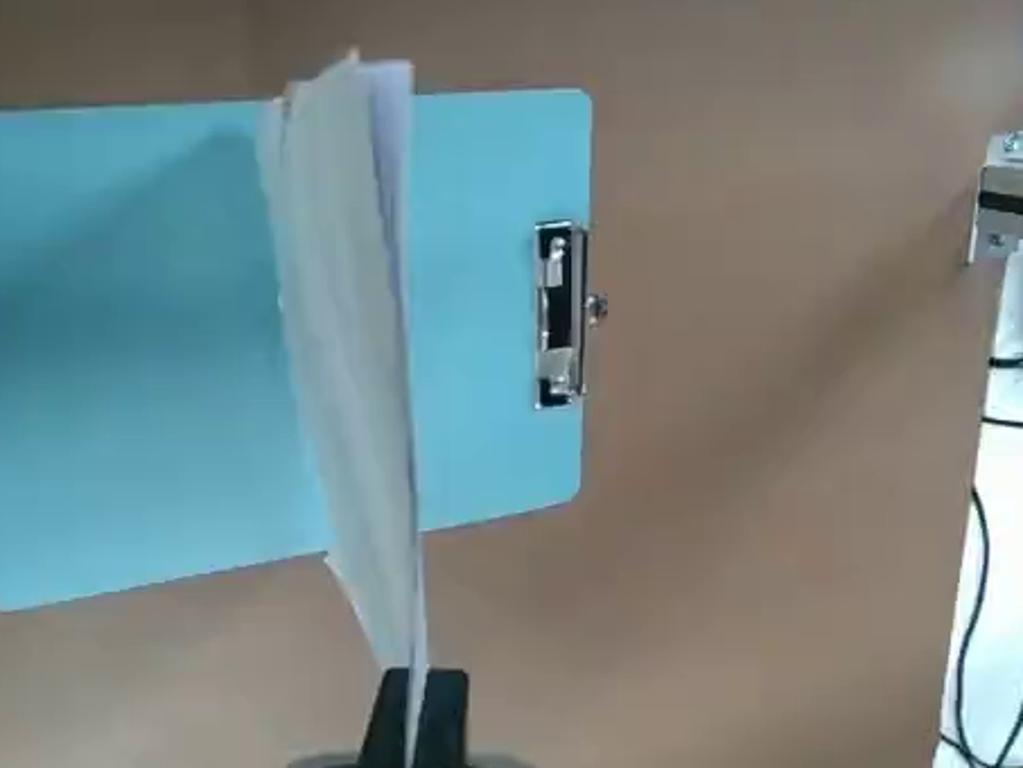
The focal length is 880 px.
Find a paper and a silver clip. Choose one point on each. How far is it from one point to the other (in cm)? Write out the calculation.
Paper: at (333, 138), depth ≈ 17.3 cm
Silver clip: at (570, 308), depth ≈ 45.7 cm
Offset across the image ≈ 7.8 cm
Depth offset = 45.7 − 17.3 = 28.4 cm
Total distance = √(offset across the image² + depth offset²) = √(7.8² + 28.4²) = 29.5 cm
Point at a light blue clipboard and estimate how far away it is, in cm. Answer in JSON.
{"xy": [82, 267], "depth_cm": 37.2}
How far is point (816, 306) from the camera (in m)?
0.518
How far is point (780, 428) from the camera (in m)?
0.543
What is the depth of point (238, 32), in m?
0.360
